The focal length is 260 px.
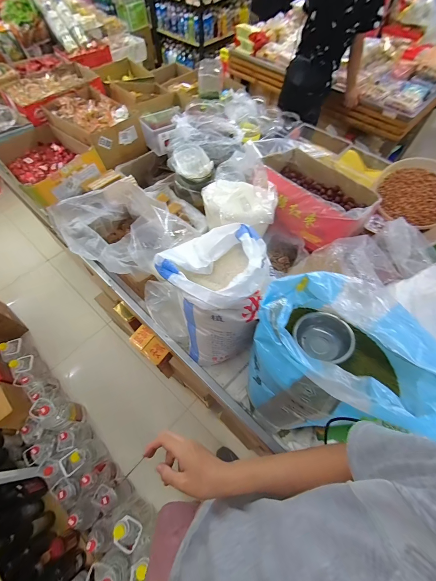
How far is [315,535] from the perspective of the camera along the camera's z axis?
259 millimetres

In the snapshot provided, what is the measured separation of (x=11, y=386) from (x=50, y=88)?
1.549 meters

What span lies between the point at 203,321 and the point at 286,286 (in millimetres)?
281

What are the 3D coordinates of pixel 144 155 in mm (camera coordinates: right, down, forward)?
(-352, -644, 1226)

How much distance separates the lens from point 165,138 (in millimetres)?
1180

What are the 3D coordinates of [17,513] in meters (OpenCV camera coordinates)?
(-0.832, 0.925, 1.065)

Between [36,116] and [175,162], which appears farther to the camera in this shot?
[36,116]

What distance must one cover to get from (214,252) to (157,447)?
18.82 inches

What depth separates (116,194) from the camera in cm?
97.6

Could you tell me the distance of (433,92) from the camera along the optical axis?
1.752 metres

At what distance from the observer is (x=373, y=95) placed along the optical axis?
1.753 m

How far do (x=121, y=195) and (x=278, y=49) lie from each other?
6.872 ft

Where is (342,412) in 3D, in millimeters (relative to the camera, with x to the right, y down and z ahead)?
(270, 266, 558)

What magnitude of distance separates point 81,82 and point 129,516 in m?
2.091

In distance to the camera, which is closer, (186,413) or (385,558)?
(385,558)

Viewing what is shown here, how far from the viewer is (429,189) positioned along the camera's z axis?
3.484 feet

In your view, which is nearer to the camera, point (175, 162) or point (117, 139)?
point (175, 162)

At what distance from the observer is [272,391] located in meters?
0.681

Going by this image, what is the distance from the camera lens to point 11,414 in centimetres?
124.7

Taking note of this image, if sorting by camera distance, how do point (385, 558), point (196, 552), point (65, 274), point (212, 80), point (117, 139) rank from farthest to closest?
point (65, 274) > point (212, 80) > point (117, 139) > point (196, 552) > point (385, 558)

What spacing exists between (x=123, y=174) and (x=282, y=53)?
6.006 ft

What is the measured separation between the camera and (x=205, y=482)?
16.97 inches

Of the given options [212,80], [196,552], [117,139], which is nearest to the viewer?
[196,552]
